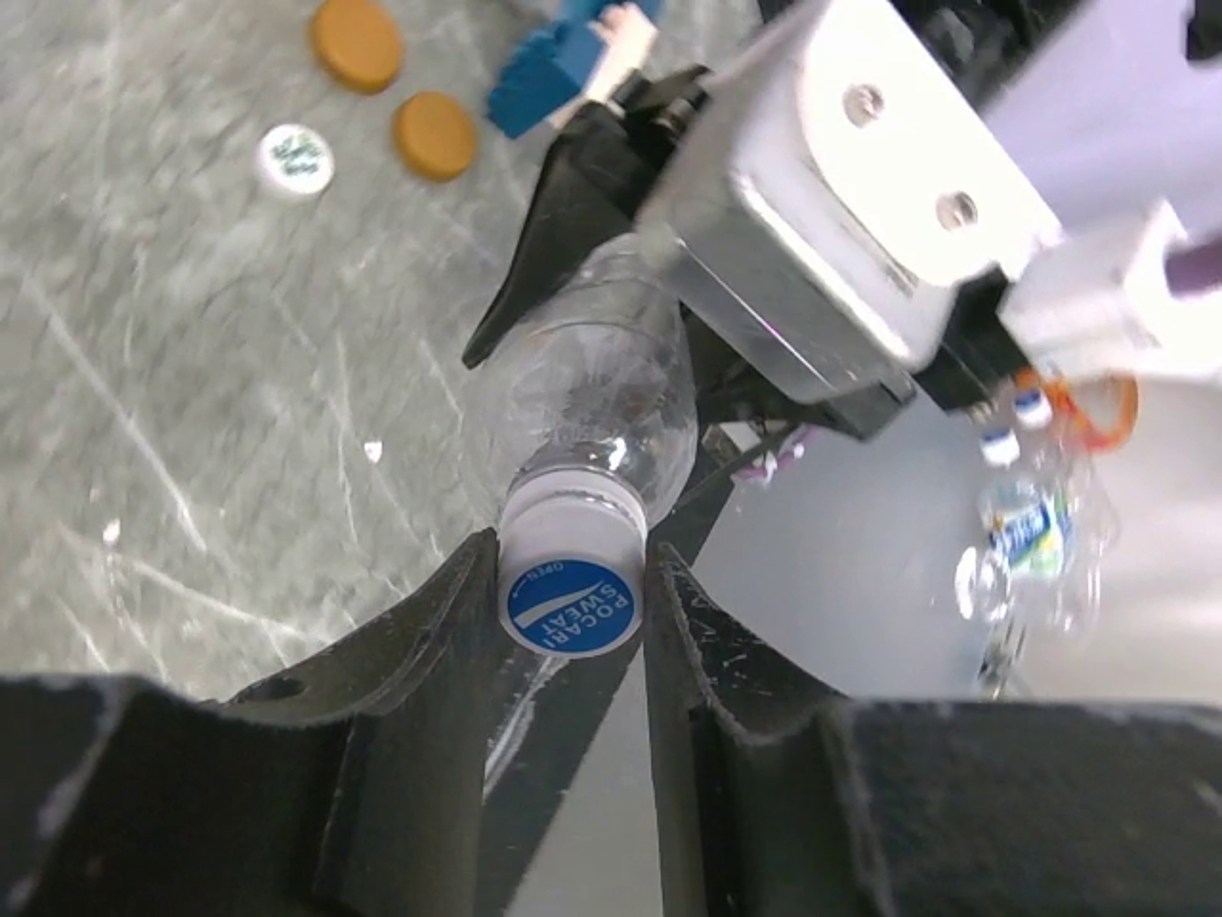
To grasp the cap at (294, 161), the gripper must open about 3 centimetres.
The cap at (294, 161) appears at a camera distance of 31 centimetres.
